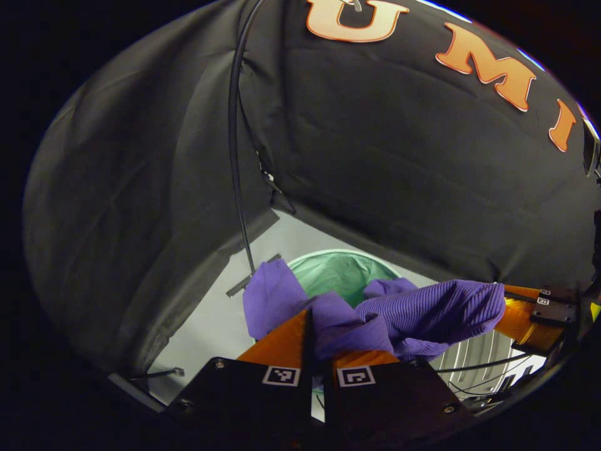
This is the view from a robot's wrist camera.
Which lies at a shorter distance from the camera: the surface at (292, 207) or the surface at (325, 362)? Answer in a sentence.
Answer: Between the surface at (325, 362) and the surface at (292, 207), the nearer to the camera turns out to be the surface at (325, 362).
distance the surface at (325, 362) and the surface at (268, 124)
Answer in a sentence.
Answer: Measured in 3D, the distance from the surface at (325, 362) to the surface at (268, 124) is 909mm.
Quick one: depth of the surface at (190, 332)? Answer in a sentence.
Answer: Seen from the camera, the surface at (190, 332) lies at a depth of 689mm.
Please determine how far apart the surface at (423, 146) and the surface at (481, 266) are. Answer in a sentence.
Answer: The real-world distance between the surface at (423, 146) and the surface at (481, 266) is approximately 723mm.
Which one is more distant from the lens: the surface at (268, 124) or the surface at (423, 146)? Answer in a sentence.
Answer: Comparing how far the surface at (268, 124) and the surface at (423, 146) are from the camera, the farther is the surface at (268, 124).
